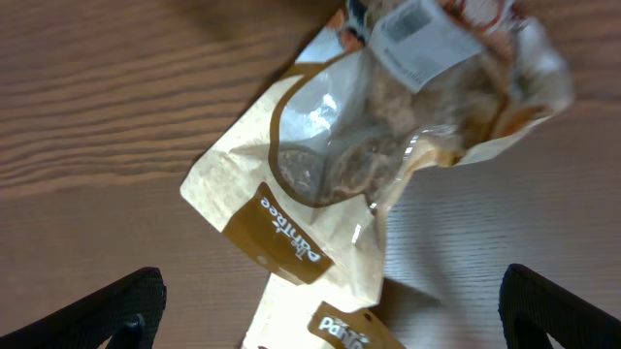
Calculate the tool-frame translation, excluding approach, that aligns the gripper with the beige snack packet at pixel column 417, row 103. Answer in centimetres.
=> right by 5.2 centimetres and up by 3.6 centimetres
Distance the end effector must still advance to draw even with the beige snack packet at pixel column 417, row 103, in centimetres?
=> ~8.2 centimetres
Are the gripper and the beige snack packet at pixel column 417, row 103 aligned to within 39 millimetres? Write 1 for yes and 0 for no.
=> 0
